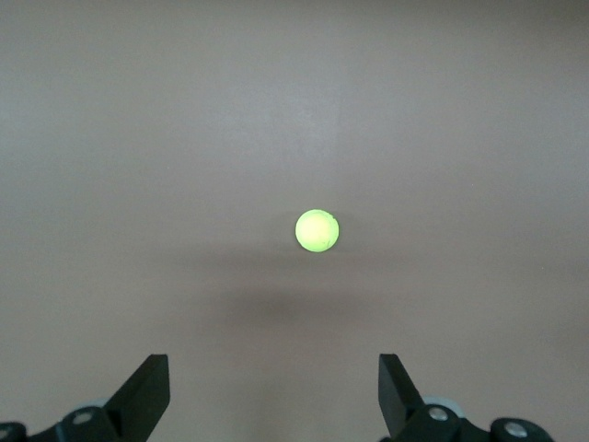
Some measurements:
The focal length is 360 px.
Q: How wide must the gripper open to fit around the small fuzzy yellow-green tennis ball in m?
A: about 0.064 m
